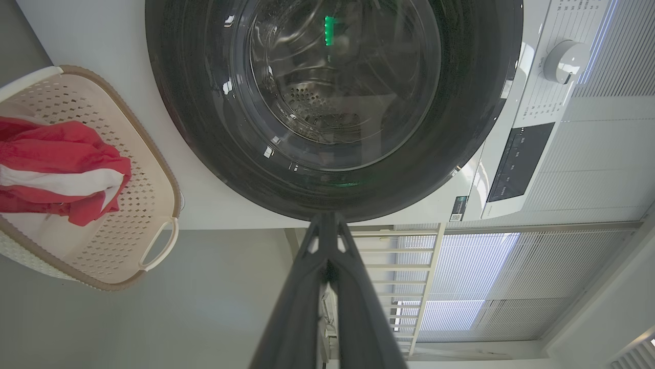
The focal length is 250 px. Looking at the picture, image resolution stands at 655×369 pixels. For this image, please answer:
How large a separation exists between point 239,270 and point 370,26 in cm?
102.5

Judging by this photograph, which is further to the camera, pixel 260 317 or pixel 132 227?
pixel 260 317

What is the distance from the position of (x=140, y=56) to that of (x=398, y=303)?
241.2cm

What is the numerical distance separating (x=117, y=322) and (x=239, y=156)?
0.452 metres

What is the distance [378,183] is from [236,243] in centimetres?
75.8

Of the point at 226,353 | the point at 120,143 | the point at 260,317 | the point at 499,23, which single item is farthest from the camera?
the point at 260,317

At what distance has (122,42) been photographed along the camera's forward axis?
0.394 m

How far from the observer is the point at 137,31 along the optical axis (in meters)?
0.384

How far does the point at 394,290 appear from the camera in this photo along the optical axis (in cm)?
217.8

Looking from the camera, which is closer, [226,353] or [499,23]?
[499,23]

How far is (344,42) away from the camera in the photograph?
0.385 meters

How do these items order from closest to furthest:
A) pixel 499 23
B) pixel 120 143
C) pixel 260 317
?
pixel 499 23 → pixel 120 143 → pixel 260 317

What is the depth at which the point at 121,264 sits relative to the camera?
1.457ft

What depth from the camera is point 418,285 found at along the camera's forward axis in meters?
2.096

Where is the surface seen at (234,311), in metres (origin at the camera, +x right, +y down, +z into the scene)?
(-0.397, 0.492, 1.044)

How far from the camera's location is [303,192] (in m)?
0.506

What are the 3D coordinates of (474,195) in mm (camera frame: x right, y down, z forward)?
(304, -1, 511)

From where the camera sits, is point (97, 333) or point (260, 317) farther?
point (260, 317)

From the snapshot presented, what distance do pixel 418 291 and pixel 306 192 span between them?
2019 millimetres

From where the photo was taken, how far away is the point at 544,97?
383mm

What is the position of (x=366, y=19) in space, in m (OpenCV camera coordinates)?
(0.057, -0.259, 0.356)

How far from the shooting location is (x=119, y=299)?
507 mm

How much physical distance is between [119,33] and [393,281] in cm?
217.6
